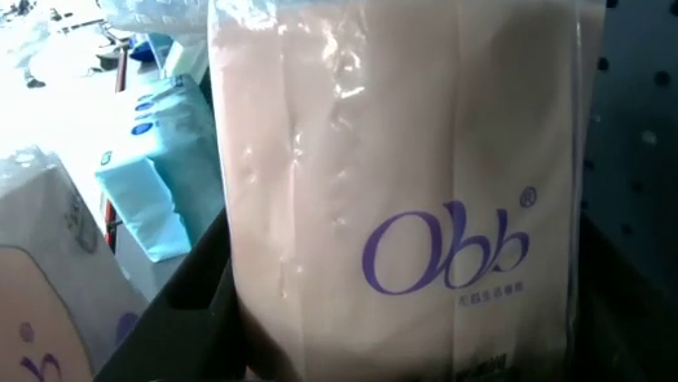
### Please tell me the depth of the held roll pack seen at (400, 200) as seen from the camera. (Unit: centimeters) Format: JSON
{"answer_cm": 6.4}

### Which has the larger depth value, point (131, 149) or point (519, 51)? Format: JSON
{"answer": "point (131, 149)"}

### What distance separates point (260, 290) from the camera? (Unit: centimeters) Format: JSON
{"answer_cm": 7.7}

### Ranking point (54, 289) and point (633, 102) by distance from the camera, which comes out farther? Format: JSON
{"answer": "point (633, 102)"}

